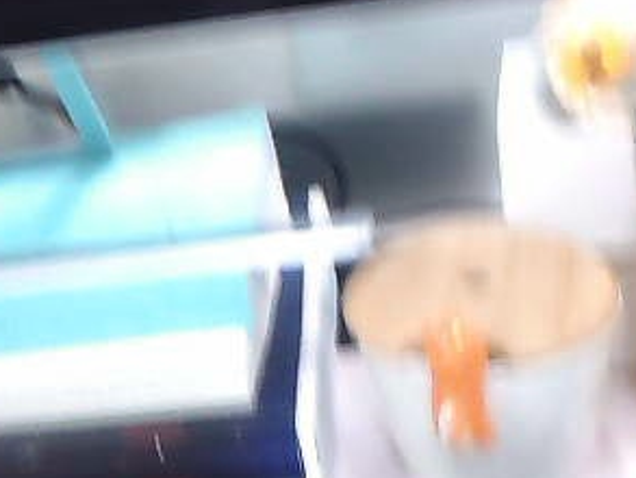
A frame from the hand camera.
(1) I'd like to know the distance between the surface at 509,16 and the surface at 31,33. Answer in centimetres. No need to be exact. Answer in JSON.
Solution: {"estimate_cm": 28}
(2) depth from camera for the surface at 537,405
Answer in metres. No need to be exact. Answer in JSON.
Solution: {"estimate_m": 0.36}
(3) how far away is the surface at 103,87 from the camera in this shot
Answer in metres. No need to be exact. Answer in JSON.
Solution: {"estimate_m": 0.59}
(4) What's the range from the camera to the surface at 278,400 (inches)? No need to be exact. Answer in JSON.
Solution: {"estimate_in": 15}
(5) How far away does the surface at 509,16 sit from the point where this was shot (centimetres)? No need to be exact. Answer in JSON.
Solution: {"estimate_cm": 56}
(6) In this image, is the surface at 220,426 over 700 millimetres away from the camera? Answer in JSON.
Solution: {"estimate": false}
